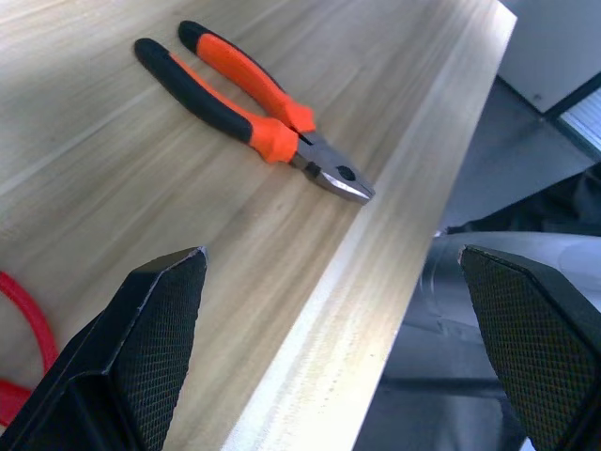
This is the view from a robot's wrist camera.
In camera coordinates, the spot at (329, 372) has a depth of 187 mm.
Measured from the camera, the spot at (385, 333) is 209 mm away.
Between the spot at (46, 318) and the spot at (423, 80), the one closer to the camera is the spot at (46, 318).
